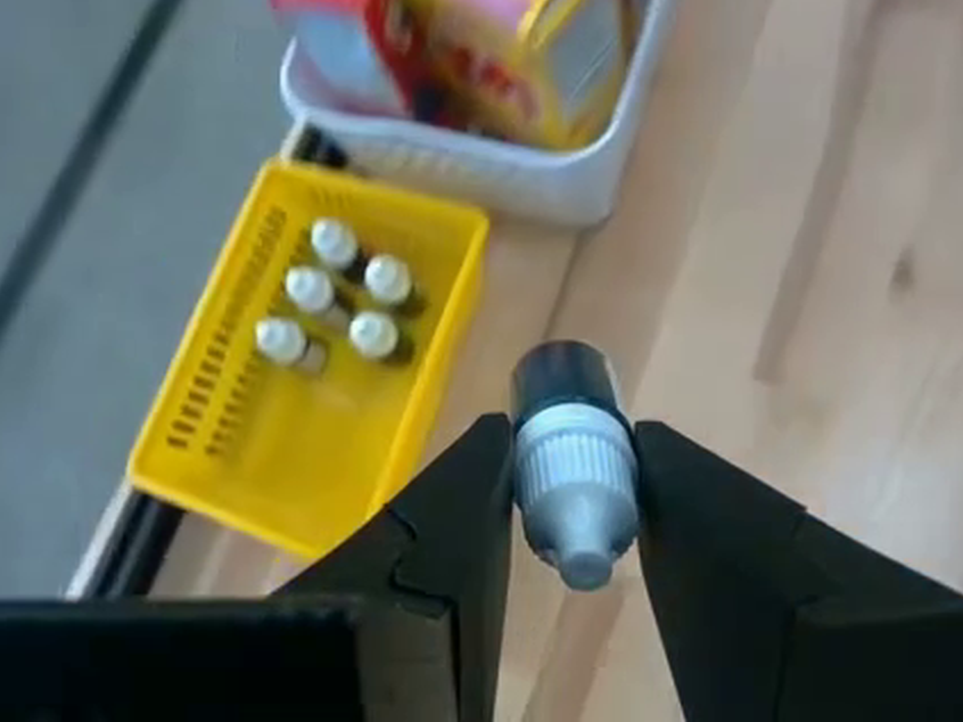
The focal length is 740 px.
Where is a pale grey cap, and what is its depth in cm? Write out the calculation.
Location: (570, 456)
Edge pixels: (572, 403), (581, 587)
Size in the image = sqrt((581 - 572)**2 + (587 - 403)**2) = 184 px
Real size ~ 2.4 cm
Distance from the camera = focal length * real size / size in the image = 740 * 2.4 / 184 = 9.7 cm
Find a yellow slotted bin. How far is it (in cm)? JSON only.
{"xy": [285, 449], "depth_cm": 35.4}
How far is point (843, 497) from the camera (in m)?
0.299
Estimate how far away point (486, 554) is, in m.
0.072
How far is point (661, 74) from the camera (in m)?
0.372
